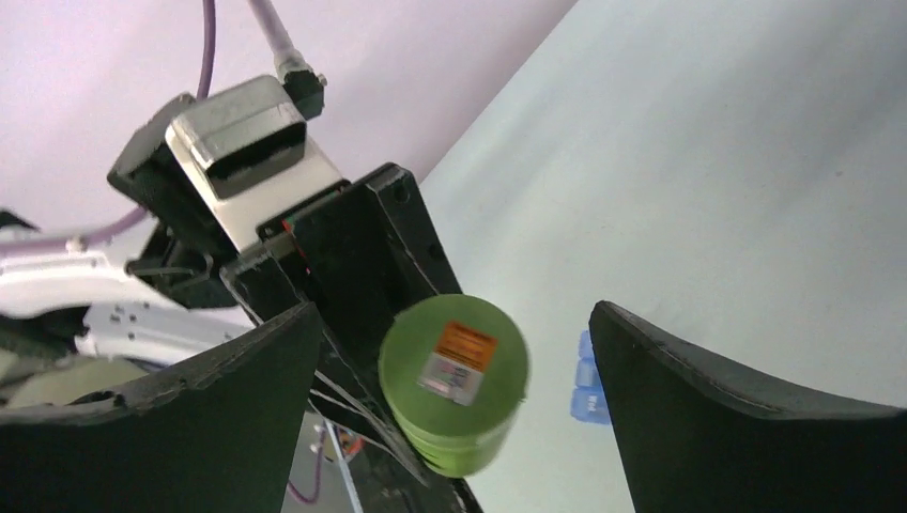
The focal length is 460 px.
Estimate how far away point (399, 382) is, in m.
0.147
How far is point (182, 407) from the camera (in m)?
0.075
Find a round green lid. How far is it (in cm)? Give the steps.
Location: (442, 419)
Edges: (388, 400), (520, 334)
Size in the image = √((520 − 388)² + (400 − 334)²) = 148 px
Physical size ≈ 4.7 cm
Distance = focal length × physical size ÷ size in the image = 460 × 4.7 ÷ 148 = 14.6 cm
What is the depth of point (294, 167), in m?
0.214
